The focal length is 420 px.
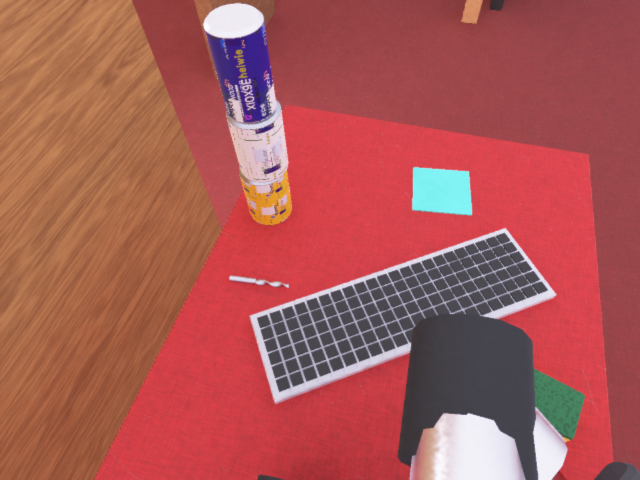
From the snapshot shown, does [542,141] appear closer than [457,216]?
No

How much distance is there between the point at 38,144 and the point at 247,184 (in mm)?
360

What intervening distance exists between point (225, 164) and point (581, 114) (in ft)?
5.111

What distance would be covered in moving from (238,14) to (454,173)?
18.71 inches

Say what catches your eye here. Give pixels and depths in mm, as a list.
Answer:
- keyboard [390, 310]: 610 mm
- tile [441, 191]: 751 mm
- can [260, 147]: 571 mm

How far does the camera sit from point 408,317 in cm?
60.3

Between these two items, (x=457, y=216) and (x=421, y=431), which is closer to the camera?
(x=421, y=431)

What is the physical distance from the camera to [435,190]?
75.3 centimetres

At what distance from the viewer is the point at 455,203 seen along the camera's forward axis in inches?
28.92

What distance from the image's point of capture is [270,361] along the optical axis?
0.575 meters

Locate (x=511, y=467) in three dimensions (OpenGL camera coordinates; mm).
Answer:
(135, -160, -297)

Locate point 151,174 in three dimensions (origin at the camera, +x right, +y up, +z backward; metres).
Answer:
(-0.400, 0.155, -1.000)

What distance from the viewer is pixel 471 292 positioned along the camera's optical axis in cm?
62.5

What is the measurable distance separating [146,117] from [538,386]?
900 millimetres

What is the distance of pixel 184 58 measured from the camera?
7.183ft

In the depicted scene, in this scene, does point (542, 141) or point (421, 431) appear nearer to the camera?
point (421, 431)

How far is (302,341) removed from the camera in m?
0.589

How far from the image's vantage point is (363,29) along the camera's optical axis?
2284 millimetres
